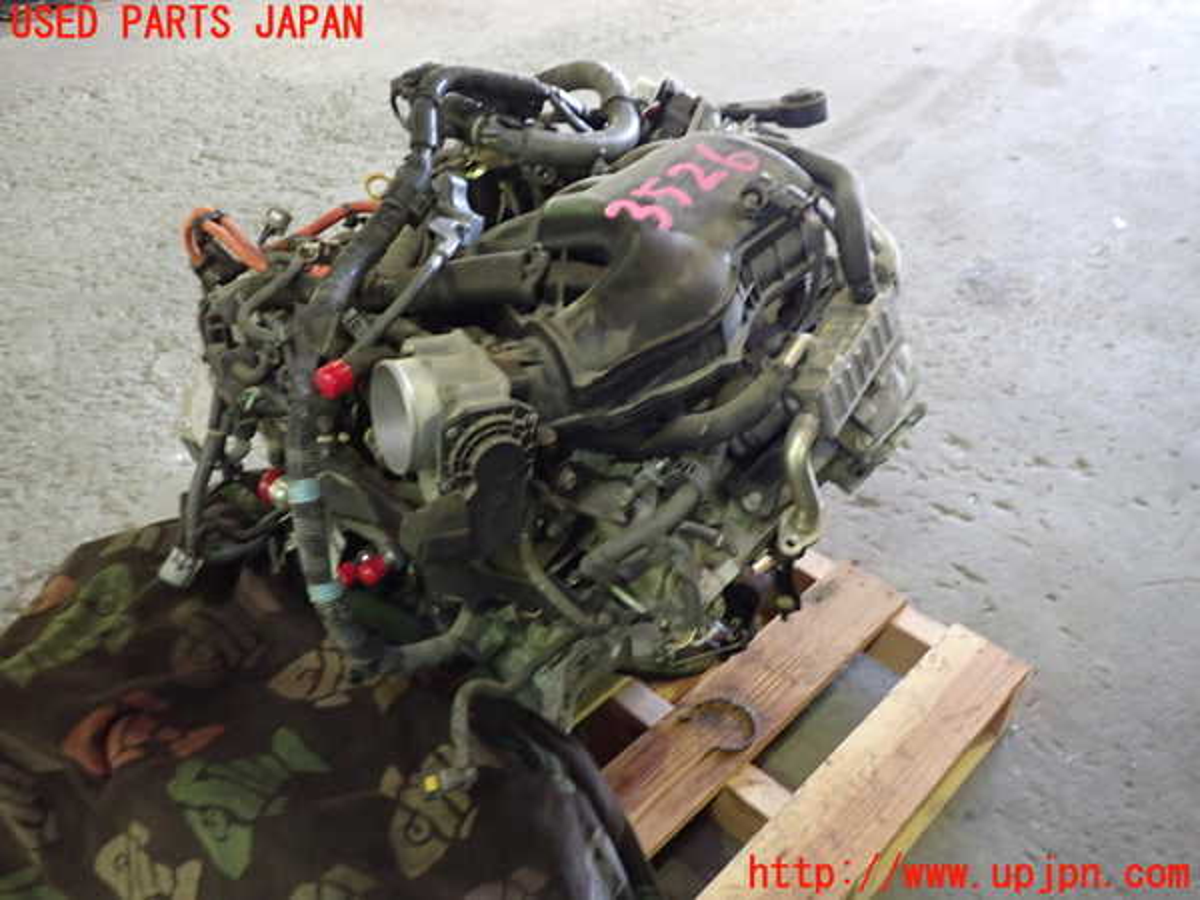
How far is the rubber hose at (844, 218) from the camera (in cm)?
103.9
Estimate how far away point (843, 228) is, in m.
1.014
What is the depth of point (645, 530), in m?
0.888
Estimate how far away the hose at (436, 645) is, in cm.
88.6
